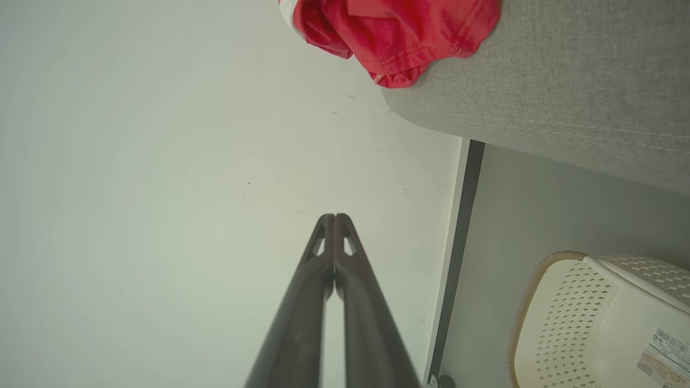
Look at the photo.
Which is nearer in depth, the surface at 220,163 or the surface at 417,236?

The surface at 220,163.

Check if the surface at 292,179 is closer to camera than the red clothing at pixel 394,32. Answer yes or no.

No.

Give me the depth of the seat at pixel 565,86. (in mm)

About 129 mm.

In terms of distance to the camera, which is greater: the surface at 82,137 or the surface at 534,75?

The surface at 82,137.

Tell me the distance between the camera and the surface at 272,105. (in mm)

About 557 mm.

